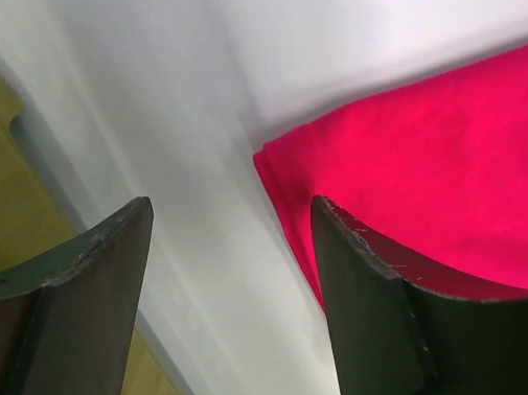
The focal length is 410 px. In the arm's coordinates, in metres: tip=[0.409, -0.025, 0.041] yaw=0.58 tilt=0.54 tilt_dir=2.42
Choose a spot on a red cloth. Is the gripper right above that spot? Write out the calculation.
Red cloth: at (448, 162)
Where the gripper would land: (242, 173)
Gap right in the image ≈ 0.079 m
Gap up in the image ≈ 0.011 m
Image right, in the arm's axes = (cos(yaw), sin(yaw)) = (cos(0.58), sin(0.58)) = (0.836, 0.548)
Image up, in the arm's axes = (-sin(yaw), cos(yaw)) = (-0.548, 0.836)
Move = gap right · image right + gap up · image up = 0.079 · (0.836, 0.548) + 0.011 · (-0.548, 0.836) = (0.060, 0.052) m
New position = tip + move = (0.409, -0.025) + (0.060, 0.052) = (0.469, 0.027) m
Distance to move = √(0.060² + 0.052²) = 0.079 m
Lined up (within 0.02 m)? 0.079 ≥ 0.02, so no
